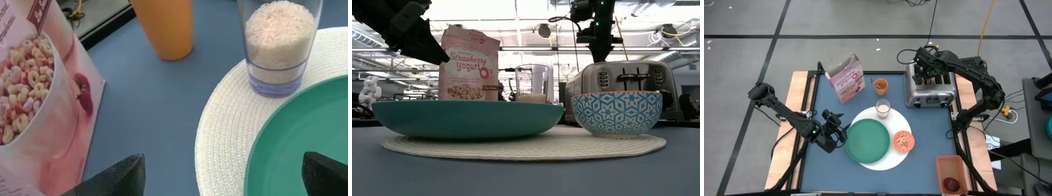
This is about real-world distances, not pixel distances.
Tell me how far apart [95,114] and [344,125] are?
0.281 metres

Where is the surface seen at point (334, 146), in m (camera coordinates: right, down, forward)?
(0.150, 0.045, 0.241)

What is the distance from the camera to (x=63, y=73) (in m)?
0.299

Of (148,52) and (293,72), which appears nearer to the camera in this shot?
(293,72)

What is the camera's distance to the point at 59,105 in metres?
0.279

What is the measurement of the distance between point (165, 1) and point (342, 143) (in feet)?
0.796

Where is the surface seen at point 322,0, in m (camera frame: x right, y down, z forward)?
(0.131, -0.086, 0.238)

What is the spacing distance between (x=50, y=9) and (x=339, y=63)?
33.8 cm

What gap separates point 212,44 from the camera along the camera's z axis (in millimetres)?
412

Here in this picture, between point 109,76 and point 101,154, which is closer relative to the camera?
point 101,154

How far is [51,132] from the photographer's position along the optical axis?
0.253m

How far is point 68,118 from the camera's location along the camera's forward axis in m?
0.283

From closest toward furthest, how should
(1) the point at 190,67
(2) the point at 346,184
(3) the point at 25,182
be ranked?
(2) the point at 346,184 < (3) the point at 25,182 < (1) the point at 190,67

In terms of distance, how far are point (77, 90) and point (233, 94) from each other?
180 millimetres

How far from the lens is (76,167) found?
10.92 inches

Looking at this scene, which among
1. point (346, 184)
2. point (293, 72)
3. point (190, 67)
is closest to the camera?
point (346, 184)

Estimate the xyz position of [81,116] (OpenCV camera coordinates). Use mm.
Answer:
(-102, 22, 316)

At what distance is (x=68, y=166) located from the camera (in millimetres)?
267

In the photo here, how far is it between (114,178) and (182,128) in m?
0.232

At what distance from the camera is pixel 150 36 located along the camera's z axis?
38.1 cm

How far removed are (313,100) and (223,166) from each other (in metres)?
0.109

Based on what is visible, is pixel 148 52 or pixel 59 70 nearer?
pixel 59 70

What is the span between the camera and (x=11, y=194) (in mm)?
226
